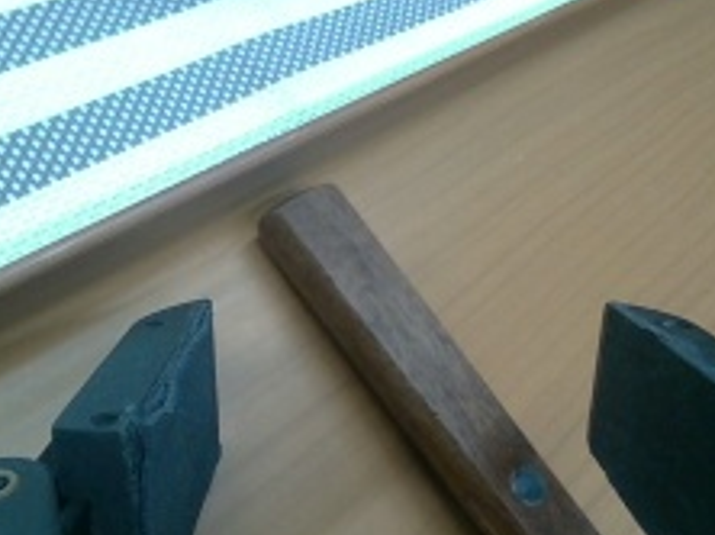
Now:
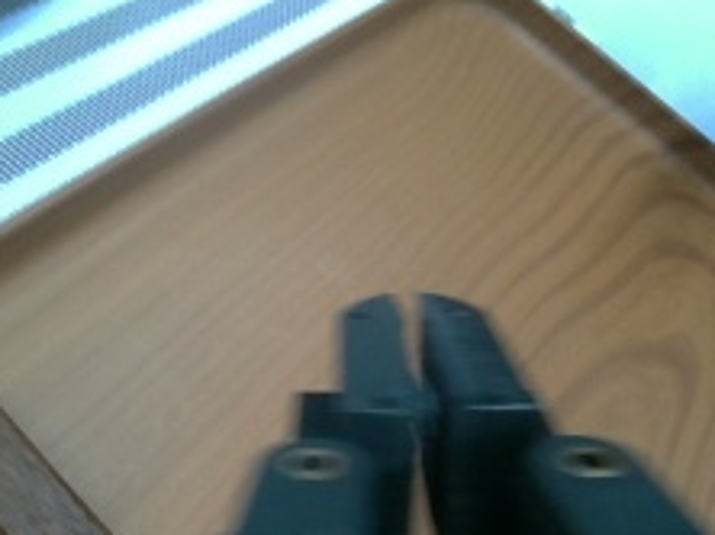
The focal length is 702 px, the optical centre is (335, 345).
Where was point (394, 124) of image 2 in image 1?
[705, 69]
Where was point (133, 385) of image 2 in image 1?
[490, 281]
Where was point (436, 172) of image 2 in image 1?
out of view
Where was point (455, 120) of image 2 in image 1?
out of view
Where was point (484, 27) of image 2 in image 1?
out of view
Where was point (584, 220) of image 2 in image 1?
out of view
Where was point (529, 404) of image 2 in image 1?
on the gripper
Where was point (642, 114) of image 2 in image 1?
out of view
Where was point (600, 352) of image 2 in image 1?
out of view
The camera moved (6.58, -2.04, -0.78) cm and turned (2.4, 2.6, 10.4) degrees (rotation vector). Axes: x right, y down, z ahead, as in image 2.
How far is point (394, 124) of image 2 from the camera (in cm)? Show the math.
Same point in image 1: (705, 69)
Lens distortion: small
With the camera's turn undone = (705, 69) rotated by (-2.4, -2.6, -10.4) degrees = (609, 51)
Disparity in x = 609 - 394 = 215 px
Pixels from centre = 609 - 335 = 274 px
Depth = (focal length * move right - pixels from centre * move ahead) / disparity = (702 * 6.58 - 274 * (-0.78)) / 215 = (4619.16 - (-213.72)) / 215 = 4832.88 / 215 = 22.5 cm
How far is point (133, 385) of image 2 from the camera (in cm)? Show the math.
Same point in image 1: (490, 281)
Lens distortion: small
With the camera's turn undone = (490, 281) rotated by (-2.4, -2.6, -10.4) degrees = (445, 287)
Disparity in x = 445 - 133 = 312 px
Pixels from centre = 445 - 335 = 110 px
Depth = (focal length * move right - pixels from centre * move ahead) / disparity = (702 * 6.58 - 110 * (-0.78)) / 312 = (4619.16 - (-85.8)) / 312 = 4704.96 / 312 = 15.1 cm
